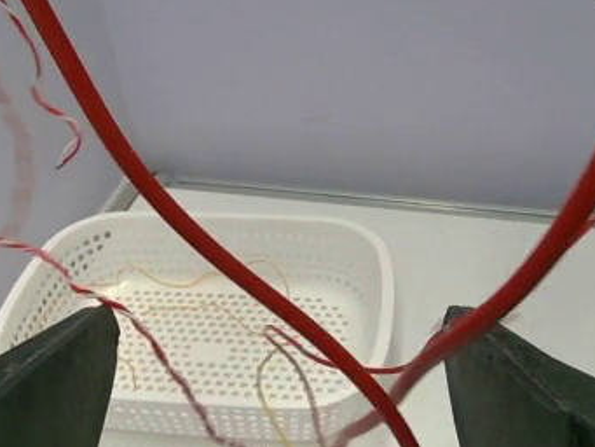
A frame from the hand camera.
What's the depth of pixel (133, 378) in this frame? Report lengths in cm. 66.0
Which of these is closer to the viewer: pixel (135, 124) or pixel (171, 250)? pixel (171, 250)
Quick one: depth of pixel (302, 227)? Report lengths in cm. 70.6
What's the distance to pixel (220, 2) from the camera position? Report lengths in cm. 81.3
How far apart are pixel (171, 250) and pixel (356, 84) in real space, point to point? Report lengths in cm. 30.2
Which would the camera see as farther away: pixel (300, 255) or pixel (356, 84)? pixel (356, 84)
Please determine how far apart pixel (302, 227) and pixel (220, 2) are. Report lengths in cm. 30.1
